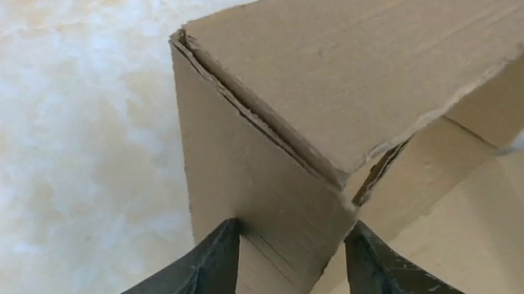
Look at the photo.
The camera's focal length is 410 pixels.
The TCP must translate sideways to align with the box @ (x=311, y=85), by 0.3 centimetres to the right.
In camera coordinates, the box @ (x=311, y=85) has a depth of 10.3 centimetres.
